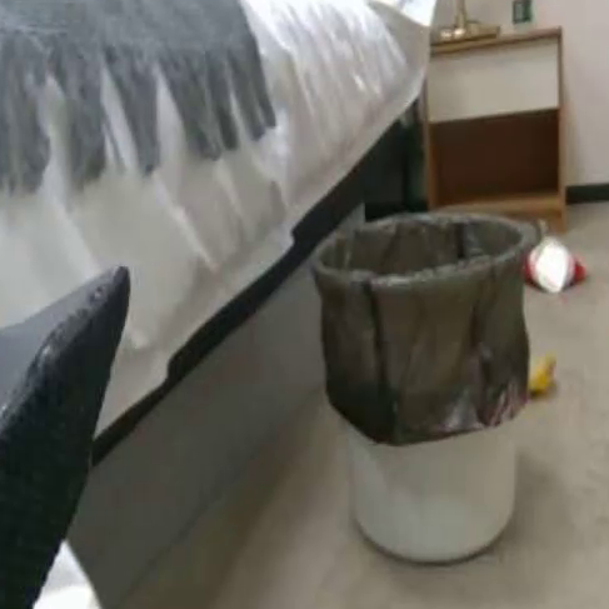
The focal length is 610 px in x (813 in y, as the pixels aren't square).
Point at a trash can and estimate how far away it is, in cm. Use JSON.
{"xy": [424, 322], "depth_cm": 59.7}
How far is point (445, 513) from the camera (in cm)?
63.7
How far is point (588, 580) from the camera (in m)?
0.61
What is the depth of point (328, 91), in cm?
98.8
